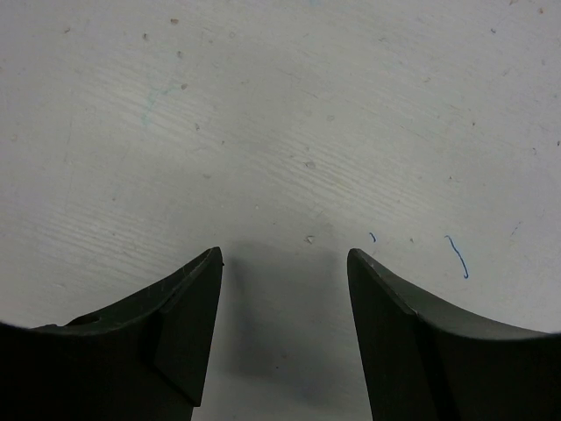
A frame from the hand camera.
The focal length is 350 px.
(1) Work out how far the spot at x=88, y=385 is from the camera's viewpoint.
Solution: approximately 2.2 in
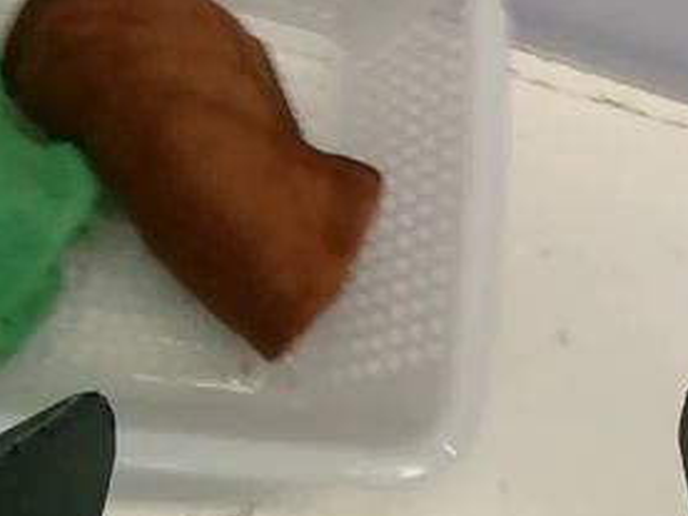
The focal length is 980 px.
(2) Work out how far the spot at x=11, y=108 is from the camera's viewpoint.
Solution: approximately 15.3 in
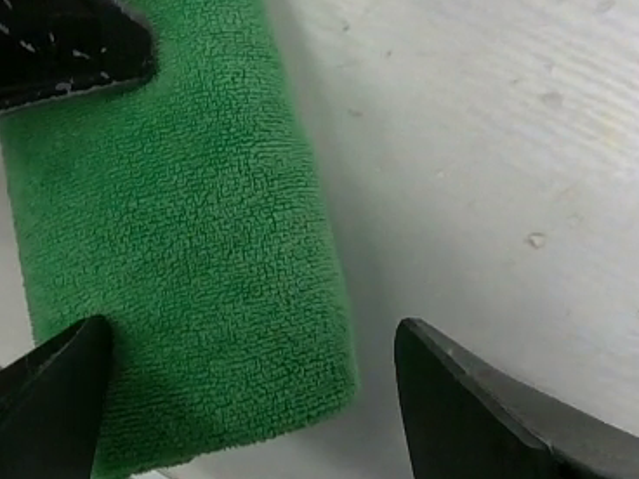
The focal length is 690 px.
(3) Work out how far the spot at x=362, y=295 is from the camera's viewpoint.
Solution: approximately 7.6 in
